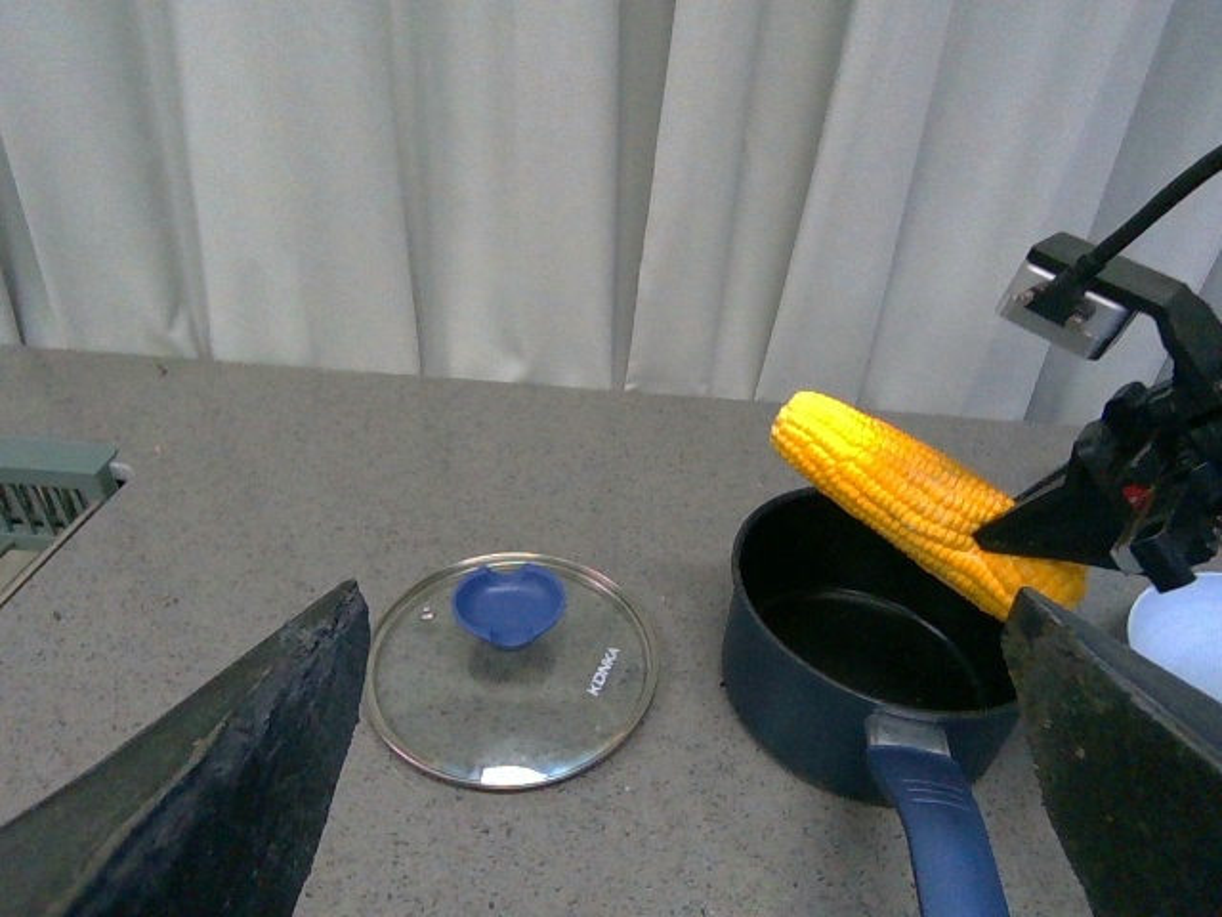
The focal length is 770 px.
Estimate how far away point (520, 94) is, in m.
0.59
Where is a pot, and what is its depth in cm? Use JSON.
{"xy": [863, 669], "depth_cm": 44.9}
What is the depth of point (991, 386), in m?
0.71
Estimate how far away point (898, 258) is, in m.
0.66
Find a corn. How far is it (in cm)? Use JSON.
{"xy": [909, 491], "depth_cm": 35.2}
